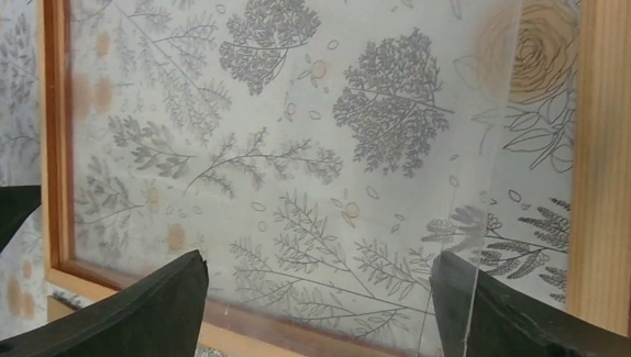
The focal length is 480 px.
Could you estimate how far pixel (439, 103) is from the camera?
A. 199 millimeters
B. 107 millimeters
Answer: A
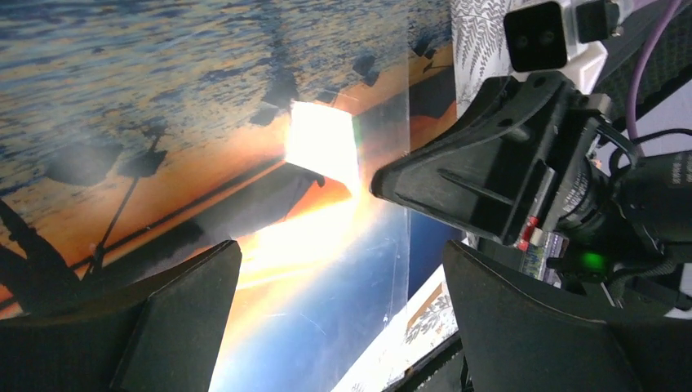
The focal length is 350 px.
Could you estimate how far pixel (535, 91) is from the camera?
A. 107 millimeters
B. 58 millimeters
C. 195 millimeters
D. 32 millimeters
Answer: C
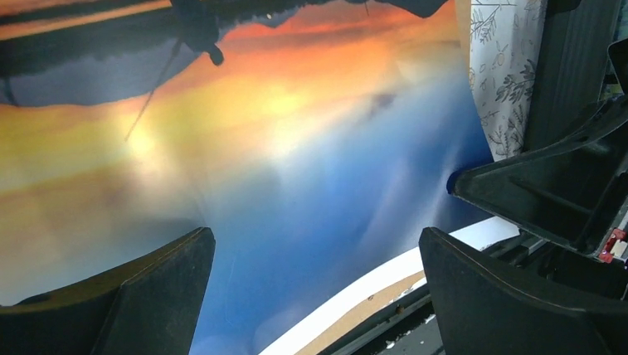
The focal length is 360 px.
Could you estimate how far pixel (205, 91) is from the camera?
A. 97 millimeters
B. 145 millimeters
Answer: B
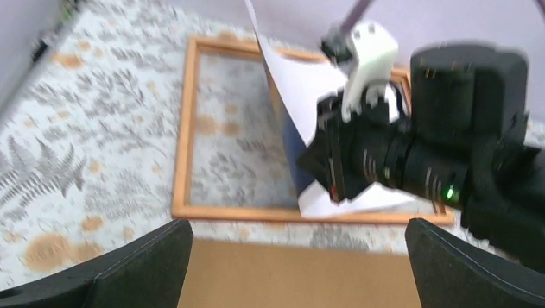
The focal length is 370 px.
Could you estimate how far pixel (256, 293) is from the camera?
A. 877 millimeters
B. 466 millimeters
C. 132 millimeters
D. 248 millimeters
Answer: B
